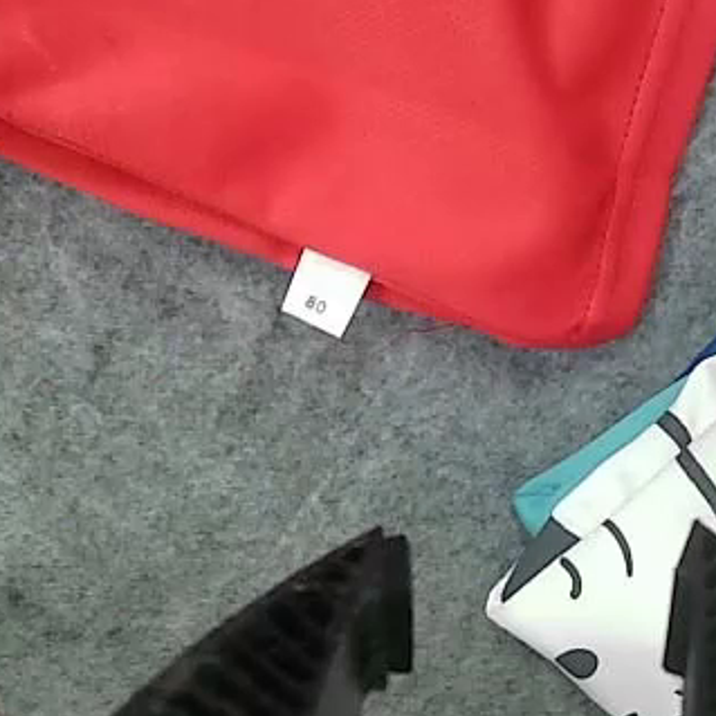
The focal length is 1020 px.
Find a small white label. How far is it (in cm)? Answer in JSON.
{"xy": [326, 290], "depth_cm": 22.8}
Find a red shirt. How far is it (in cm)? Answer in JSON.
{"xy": [441, 95], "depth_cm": 21.8}
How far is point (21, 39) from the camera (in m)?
0.204
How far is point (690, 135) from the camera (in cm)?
24.4
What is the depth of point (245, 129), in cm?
21.4
